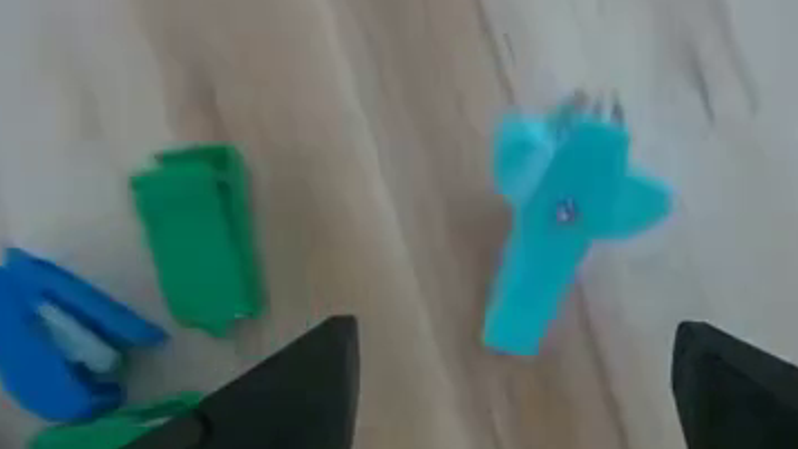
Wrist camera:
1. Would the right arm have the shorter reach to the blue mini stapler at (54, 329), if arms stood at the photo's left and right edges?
no
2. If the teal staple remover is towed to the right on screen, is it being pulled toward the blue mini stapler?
no
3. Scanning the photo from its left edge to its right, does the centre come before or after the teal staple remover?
before
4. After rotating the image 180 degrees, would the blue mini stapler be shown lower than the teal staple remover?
no
